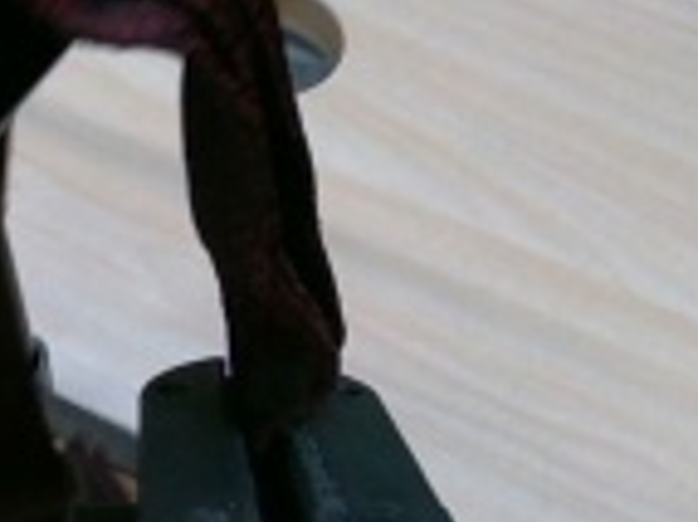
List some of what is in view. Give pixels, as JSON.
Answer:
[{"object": "strap", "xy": [256, 212]}]

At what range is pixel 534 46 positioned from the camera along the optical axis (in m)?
0.339

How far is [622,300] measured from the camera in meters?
0.292

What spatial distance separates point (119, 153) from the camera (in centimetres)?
29.2

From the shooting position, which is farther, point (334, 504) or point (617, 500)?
point (617, 500)

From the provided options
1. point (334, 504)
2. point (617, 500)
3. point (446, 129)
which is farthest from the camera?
point (446, 129)

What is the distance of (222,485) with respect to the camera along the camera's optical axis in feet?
0.273

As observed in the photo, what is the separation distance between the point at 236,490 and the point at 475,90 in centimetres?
25.5

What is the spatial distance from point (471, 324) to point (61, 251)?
0.107m

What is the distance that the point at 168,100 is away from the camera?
0.305 metres

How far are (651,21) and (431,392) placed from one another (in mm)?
152

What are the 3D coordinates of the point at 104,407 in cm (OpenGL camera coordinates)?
(-5.9, -3.5, -24.8)

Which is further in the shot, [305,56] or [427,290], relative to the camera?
[305,56]

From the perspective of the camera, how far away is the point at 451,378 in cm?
27.0

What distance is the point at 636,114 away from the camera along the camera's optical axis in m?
0.330

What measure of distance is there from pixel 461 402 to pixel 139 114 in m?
0.120

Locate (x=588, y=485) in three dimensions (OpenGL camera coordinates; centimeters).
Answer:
(5.5, -5.3, -26.0)

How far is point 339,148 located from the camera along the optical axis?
305 mm
